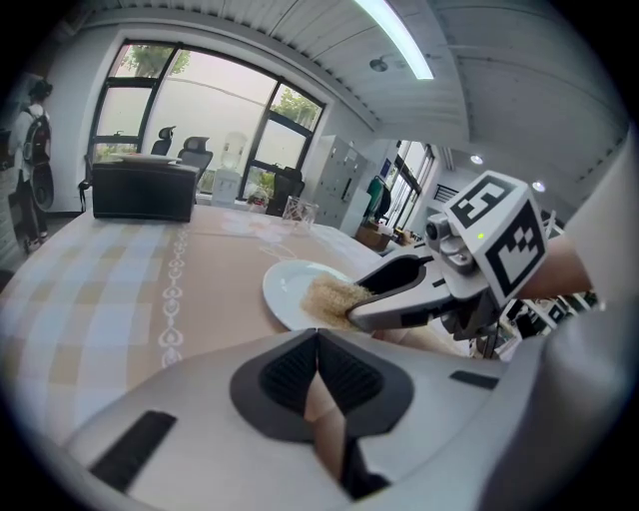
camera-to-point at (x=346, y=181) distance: 2.4 metres.
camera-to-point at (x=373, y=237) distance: 3.2 metres.
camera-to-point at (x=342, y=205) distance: 2.6 metres.
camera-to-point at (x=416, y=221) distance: 5.7 metres.
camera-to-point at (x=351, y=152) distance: 2.2 metres.
